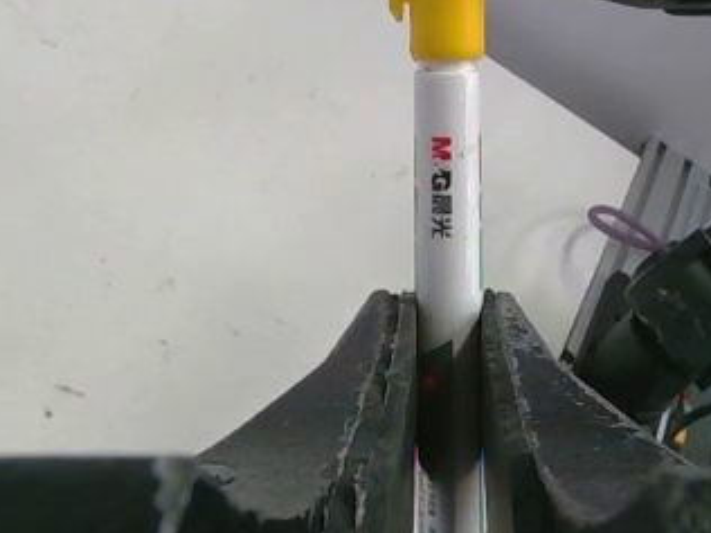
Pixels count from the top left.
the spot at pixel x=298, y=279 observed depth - 22.5 inches
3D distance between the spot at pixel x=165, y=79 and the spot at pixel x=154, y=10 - 3.0 inches
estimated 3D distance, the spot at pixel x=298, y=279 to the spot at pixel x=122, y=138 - 5.8 inches
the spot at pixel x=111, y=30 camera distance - 25.4 inches
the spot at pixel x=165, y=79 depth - 25.0 inches
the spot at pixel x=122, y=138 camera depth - 23.2 inches
